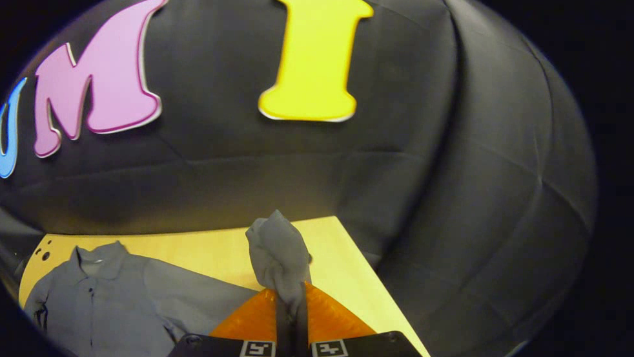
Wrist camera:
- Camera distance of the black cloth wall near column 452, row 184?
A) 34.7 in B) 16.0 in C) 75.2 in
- B
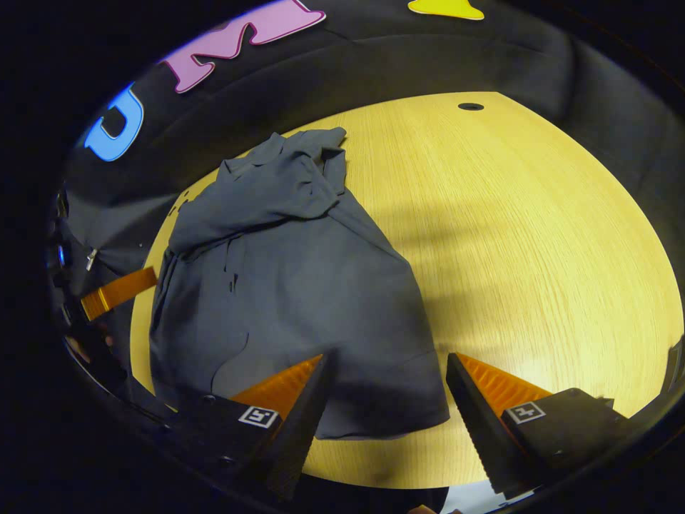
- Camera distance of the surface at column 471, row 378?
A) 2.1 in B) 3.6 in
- B
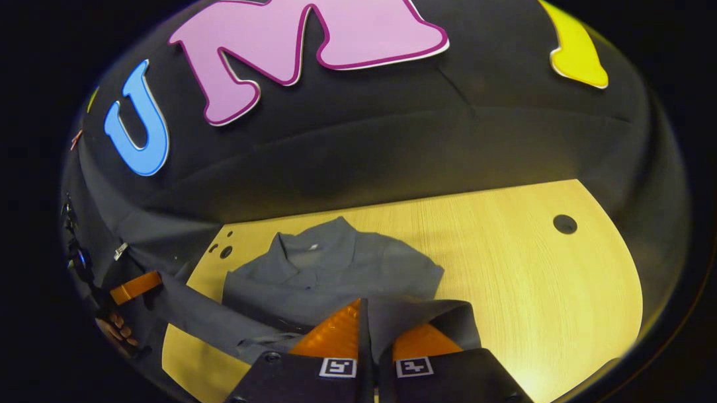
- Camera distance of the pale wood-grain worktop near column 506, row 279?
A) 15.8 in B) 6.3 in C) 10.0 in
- C
